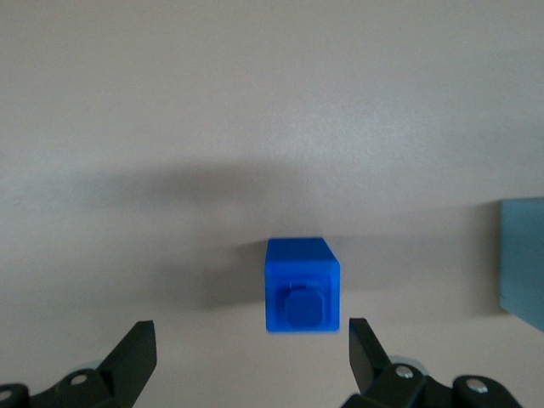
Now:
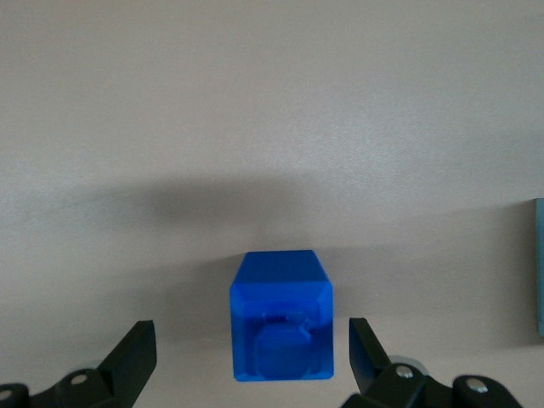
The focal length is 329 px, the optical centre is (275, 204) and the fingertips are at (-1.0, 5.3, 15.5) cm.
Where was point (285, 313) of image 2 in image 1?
[306, 283]
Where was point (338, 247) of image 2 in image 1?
[343, 235]
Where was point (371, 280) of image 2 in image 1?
[368, 262]
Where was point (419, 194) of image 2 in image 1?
[409, 193]
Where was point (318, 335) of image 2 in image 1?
[329, 298]
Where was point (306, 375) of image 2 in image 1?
[321, 325]
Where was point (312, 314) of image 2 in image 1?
[325, 284]
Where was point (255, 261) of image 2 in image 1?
[278, 245]
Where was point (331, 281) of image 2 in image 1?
[339, 262]
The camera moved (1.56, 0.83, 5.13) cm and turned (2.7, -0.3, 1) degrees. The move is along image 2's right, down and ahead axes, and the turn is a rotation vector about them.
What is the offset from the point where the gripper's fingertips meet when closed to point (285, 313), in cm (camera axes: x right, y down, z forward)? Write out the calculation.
Same point in image 1: (306, 283)
Lens distortion: small
Without the rotation = (306, 283) rotated by (-2.7, 0.3, -1) degrees = (310, 299)
Shift in x = 310 − 285 = 25 px
Pixels from centre = 310 − 275 = 35 px
Depth = (focal length × move right − pixels from centre × move ahead) / shift = (329 × 1.56 − 35 × 5.13) / 25 = (513.24 − 179.55) / 25 = 333.69 / 25 = 13.3 cm
Right of the camera = (x − centre x) × depth / focal length = (285 − 275) × 13.3 / 329 = 0.4 cm
Down from the camera = (y − centre y) × depth / focal length = (313 − 204) × 13.3 / 329 = 4.4 cm
Offset = (right, down, depth) − fingertips = (0.4, 4.4, 13.3) − (-1.0, 5.3, 15.5) = (1.4, -0.9, -2.2) cm
Between the fingers? maybe
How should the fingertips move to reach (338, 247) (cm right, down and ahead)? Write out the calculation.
Same point in image 1: (343, 235)
Lens distortion: small
Without the rotation = (343, 235) rotated by (-2.7, 0.3, -1) degrees = (346, 250)
Shift in x = 346 − 338 = 8 px, too small to triangulate
Estimated depth ≈ 21.2 cm
Right of the camera = (x − centre x) × depth / focal length = (338 − 275) × 21.2 / 329 = 4.1 cm
Down from the camera = (y − centre y) × depth / focal length = (247 − 204) × 21.2 / 329 = 2.8 cm
Offset = (right, down, depth) − fingertips = (4.1, 2.8, 21.2) − (-1.0, 5.3, 15.5) = (5.1, -2.5, 5.7) cm
Between the fingers? no
